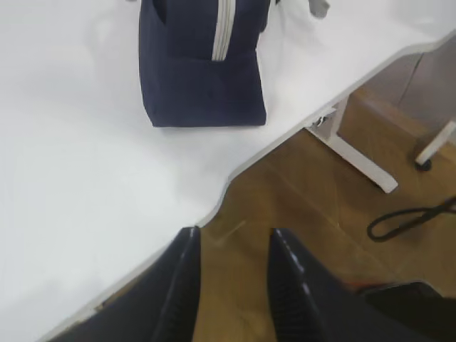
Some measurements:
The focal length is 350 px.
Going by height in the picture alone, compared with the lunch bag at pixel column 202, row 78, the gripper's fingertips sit lower.
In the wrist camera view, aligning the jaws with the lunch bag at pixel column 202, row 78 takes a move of 0.033m left and 0.019m up.
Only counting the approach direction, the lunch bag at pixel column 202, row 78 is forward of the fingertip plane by 0.296m.
